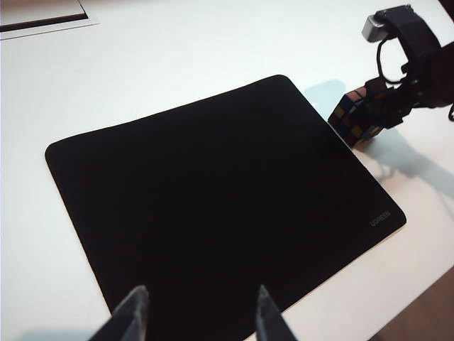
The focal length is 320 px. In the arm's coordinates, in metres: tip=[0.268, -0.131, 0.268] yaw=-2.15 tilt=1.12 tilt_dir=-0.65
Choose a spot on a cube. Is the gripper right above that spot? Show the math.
Cube: at (350, 118)
Going straight down, the gripper lands: below the picture
Offset right in the picture: about 0.203 m
Offset up in the picture: about 0.300 m
Picture right, in the arm's axes = (cos(yaw), sin(yaw)) = (cos(-2.15), sin(-2.15)) = (-0.547, -0.837)
Picture up, in the arm's axes = (-sin(yaw), cos(yaw)) = (0.837, -0.547)
Move = offset right * picture right + offset up * picture up = 0.203 * (-0.547, -0.837) + 0.300 * (0.837, -0.547) = (0.140, -0.334) m
Goal = tip + move = (0.268, -0.131) + (0.140, -0.334) = (0.408, -0.465) m
Length of the move = sqrt(0.140^2 + (-0.334)^2) = 0.362 m
Lined up (within 0.02 m)? 0.362 >= 0.02, so no
